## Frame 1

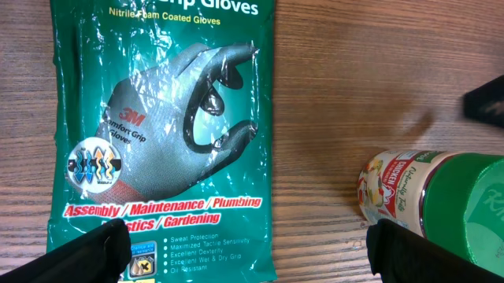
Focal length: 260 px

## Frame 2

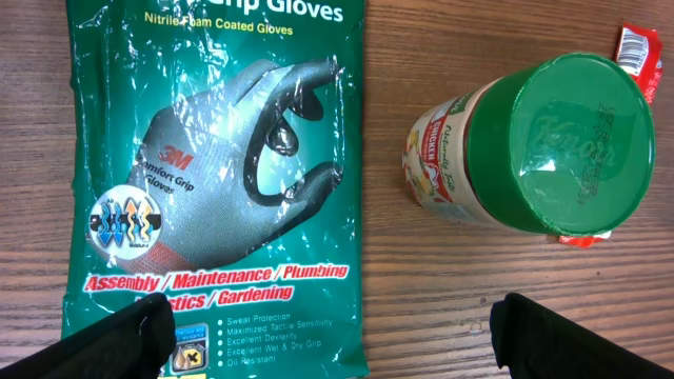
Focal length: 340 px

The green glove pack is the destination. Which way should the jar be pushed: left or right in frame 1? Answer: Left.
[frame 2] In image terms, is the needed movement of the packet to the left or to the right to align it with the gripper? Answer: Right.
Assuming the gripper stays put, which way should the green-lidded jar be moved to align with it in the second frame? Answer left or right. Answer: Left.
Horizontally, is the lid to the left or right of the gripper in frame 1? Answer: Right.
